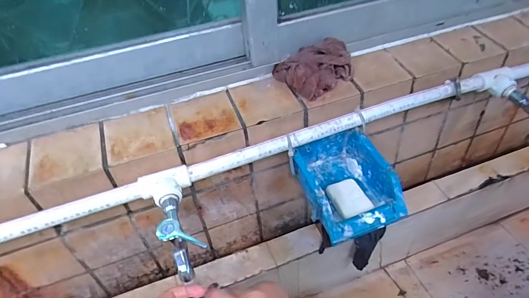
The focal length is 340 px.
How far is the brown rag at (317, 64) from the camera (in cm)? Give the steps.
Opposite edges: (277, 80), (344, 42)
True span: about 13.0 cm
Span in the image = sqrt((344 - 277)^2 + (80 - 42)^2) = 77 px
Depth = focal length * true span / span in the image = 340 * 13.0 / 77 = 57.4 cm
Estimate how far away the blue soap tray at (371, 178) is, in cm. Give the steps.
Opposite edges: (330, 135), (367, 233)
True span: about 17.2 cm
Span in the image = sqrt((367 - 330)^2 + (233 - 135)^2) = 105 px
Depth = focal length * true span / span in the image = 340 * 17.2 / 105 = 55.7 cm
